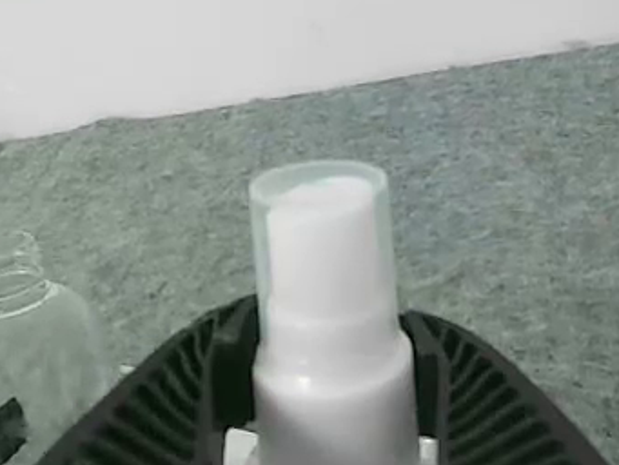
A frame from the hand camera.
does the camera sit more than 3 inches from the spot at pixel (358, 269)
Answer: yes
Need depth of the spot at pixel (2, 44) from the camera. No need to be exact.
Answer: 18 inches
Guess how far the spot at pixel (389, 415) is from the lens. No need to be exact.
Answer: 5 inches
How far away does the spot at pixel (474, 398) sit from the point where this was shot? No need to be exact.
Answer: 4 inches
